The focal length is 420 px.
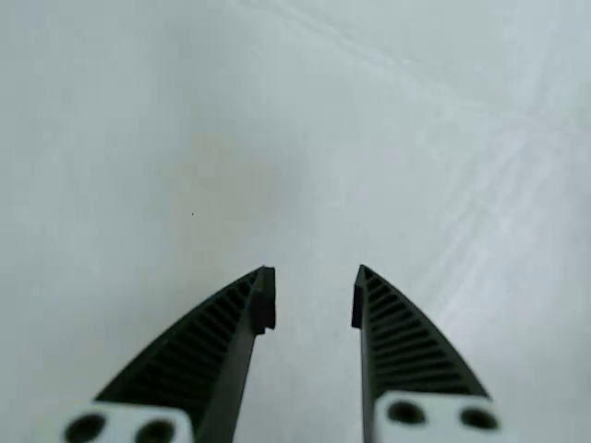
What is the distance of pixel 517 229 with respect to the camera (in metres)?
0.197

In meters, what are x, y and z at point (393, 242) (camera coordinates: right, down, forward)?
(0.048, 0.011, 0.207)

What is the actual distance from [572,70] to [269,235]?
0.567ft

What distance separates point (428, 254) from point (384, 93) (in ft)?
0.290

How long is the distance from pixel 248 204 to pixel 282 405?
103mm

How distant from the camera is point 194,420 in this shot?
0.076 metres

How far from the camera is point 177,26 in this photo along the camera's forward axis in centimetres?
25.8

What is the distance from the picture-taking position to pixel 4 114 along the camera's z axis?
0.270 meters

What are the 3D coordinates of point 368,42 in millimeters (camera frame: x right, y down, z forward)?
(40, -98, 231)

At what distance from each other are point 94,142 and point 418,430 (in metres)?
0.246

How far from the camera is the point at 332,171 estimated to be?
220 millimetres

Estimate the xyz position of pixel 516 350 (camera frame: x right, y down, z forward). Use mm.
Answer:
(99, 58, 187)

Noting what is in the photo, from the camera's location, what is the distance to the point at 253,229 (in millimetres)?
223

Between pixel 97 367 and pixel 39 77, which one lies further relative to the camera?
pixel 39 77

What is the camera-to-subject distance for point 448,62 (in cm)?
22.0

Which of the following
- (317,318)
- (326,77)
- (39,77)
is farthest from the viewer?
(39,77)

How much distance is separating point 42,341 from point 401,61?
0.250 meters

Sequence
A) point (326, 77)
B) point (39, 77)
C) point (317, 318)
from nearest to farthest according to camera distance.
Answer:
point (317, 318) → point (326, 77) → point (39, 77)

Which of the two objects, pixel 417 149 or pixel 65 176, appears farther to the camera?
pixel 65 176

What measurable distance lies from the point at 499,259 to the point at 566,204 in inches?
1.60

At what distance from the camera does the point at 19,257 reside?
9.71 inches

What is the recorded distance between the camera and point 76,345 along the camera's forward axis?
0.229m
